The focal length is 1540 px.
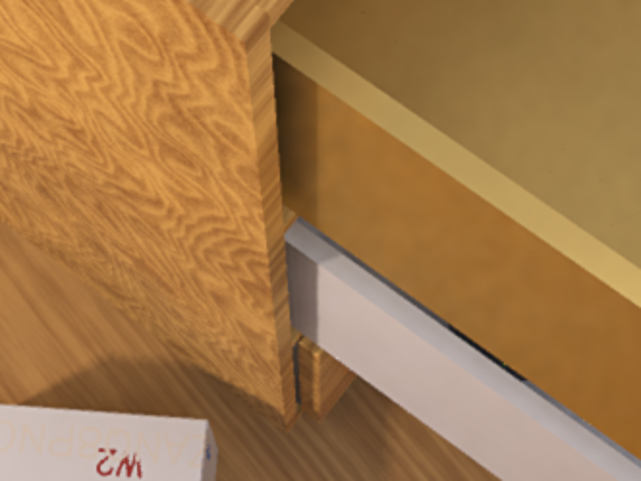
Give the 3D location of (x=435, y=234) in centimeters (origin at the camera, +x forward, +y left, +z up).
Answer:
(42.7, -3.2, 0.2)

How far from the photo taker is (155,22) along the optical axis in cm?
38.1

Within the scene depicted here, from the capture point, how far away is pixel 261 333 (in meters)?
0.620

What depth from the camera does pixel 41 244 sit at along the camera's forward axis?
0.813 m

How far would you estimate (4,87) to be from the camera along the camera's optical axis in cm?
55.6

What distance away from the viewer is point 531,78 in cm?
51.4

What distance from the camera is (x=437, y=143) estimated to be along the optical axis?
385 mm

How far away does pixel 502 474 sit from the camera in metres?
0.619

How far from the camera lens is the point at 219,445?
0.798 metres

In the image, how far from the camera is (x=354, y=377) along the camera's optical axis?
0.796m
